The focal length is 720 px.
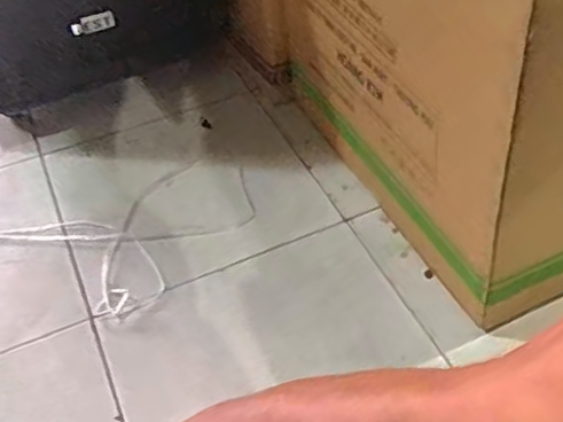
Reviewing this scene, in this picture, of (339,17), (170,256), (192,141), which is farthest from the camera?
(192,141)

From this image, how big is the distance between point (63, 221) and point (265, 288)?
0.347 meters

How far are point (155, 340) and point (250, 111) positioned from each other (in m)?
0.502

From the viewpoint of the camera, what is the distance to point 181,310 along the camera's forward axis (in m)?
1.032

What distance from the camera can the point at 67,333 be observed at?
1.004m

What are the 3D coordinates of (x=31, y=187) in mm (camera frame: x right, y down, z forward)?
(-407, -39, 1197)

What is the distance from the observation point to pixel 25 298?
1040 mm

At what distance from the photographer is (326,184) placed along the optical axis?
3.836 ft

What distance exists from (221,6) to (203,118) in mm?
208

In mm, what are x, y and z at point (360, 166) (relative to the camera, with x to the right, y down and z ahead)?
(128, -71, 1145)

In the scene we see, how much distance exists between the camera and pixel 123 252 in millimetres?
1092

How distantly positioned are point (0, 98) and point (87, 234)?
42.6 centimetres

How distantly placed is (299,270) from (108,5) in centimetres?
55.0

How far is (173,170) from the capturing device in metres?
1.220

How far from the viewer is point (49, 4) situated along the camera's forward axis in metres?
1.191

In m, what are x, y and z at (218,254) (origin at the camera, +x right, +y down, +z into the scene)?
(-0.095, 0.065, 1.096)

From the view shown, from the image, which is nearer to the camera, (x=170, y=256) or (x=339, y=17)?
(x=339, y=17)

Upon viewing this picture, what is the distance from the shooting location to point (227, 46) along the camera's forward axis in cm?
129.8

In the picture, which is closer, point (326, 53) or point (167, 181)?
point (326, 53)

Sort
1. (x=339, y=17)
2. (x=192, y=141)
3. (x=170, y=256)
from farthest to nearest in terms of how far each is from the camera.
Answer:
(x=192, y=141) > (x=170, y=256) > (x=339, y=17)

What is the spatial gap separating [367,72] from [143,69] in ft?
1.662

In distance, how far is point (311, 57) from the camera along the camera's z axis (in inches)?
45.51

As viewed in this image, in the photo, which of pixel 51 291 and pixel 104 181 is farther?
pixel 104 181
